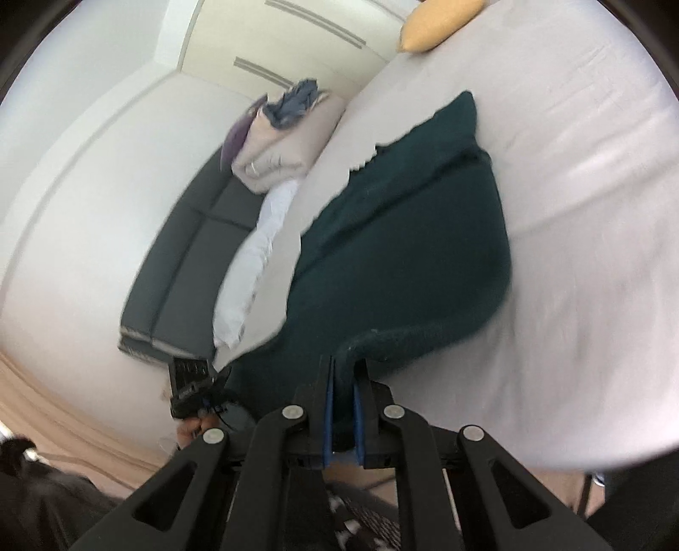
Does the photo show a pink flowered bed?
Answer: no
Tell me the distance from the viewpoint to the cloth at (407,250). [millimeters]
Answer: 261 millimeters
